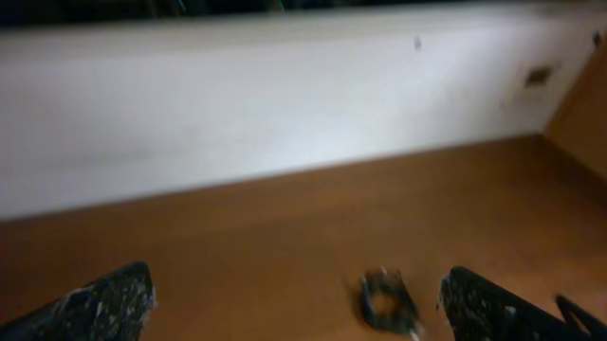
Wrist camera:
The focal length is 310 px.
1. How far are the surface at <39, 142> and the surface at <349, 317> from each other (cm)? Digits only.
69
2. How far are the surface at <433, 266> and the surface at <107, 170> from each other (cm)? Digits only.
75
3. How far are the surface at <31, 257> and the surface at <519, 196> from each other (cm)? Digits only.
115
4. camera to the surface at <433, 266> longer than camera to the surface at <519, 196>? (yes/no)
no
5. When you look at this picture and think about how far things are from the camera, which would you say is nearer, the surface at <349, 317> or the surface at <107, 170>?
surface at <349, 317>
6. I need to know if the surface at <31, 257> is closer than 30 cm to the camera. (yes/no)
no
